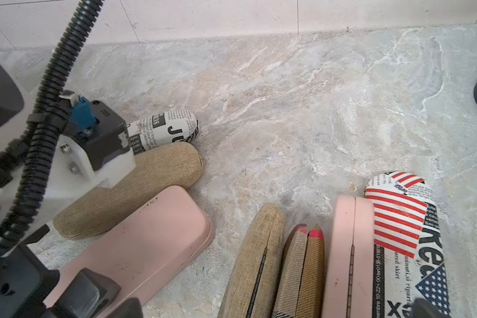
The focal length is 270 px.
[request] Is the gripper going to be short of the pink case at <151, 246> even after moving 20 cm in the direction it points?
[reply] No
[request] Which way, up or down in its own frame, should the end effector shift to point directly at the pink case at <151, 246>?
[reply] Down
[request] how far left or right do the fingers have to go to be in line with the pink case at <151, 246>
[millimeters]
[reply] Left 115 mm
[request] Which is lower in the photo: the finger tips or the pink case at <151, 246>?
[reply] The finger tips
